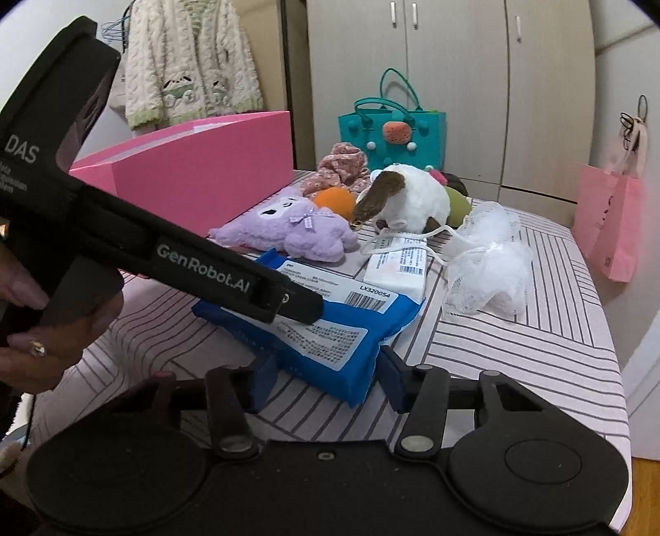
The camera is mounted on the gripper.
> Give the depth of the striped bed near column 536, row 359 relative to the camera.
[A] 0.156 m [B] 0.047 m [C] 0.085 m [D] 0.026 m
A
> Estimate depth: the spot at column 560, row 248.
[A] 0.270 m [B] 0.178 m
A
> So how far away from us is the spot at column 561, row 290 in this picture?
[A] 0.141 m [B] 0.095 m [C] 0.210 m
C
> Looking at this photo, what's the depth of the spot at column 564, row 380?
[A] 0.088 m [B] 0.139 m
B
